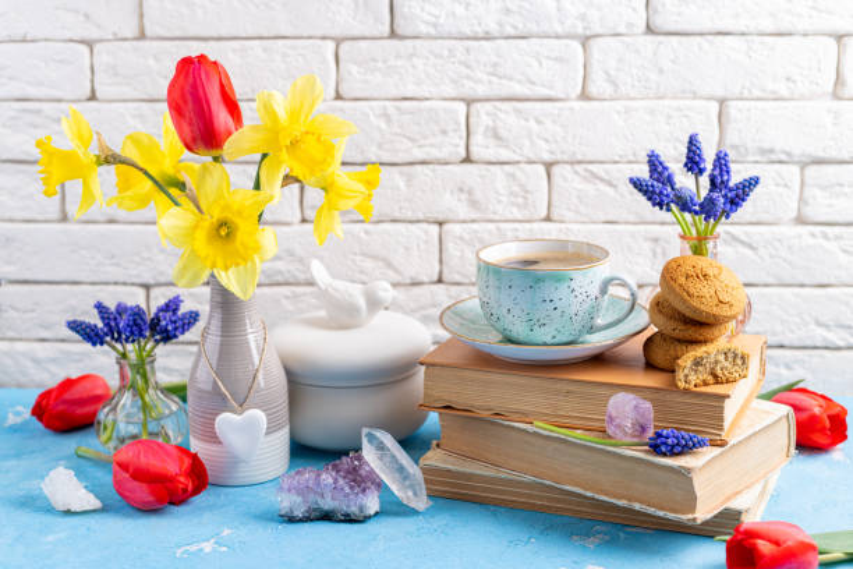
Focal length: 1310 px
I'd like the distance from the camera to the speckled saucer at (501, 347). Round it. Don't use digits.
eighty-five centimetres
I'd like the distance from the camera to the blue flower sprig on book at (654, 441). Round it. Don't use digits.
seventy-nine centimetres
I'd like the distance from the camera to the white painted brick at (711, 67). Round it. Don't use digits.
one hundred five centimetres
